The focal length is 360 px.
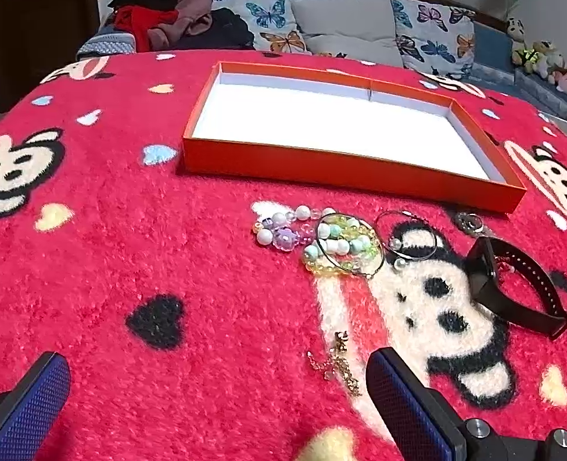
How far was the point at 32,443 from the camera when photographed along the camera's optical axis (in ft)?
0.216

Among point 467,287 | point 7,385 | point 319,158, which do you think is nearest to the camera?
point 7,385

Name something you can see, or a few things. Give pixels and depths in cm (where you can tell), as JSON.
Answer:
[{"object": "table", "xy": [100, 251], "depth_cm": 19.9}, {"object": "small gold chain", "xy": [335, 364]}]

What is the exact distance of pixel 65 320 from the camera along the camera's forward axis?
0.528 ft

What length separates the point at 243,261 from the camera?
20.7 centimetres

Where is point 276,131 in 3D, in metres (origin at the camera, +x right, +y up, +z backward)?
(-0.005, 0.091, -0.321)

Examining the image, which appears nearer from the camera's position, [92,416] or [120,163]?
[92,416]

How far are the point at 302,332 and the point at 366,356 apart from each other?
0.036 meters

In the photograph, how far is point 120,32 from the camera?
3.751 feet

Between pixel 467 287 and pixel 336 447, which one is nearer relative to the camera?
pixel 336 447

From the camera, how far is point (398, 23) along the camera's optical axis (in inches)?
65.23

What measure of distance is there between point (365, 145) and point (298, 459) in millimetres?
272

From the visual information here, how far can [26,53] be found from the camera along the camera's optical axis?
170.4cm

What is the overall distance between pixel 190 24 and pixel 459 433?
1.644 m

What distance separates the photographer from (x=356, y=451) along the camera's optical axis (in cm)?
13.6

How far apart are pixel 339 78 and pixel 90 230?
1.058ft

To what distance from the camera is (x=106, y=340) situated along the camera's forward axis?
0.158 meters

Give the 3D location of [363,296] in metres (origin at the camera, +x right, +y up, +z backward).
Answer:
(0.047, -0.037, -0.201)
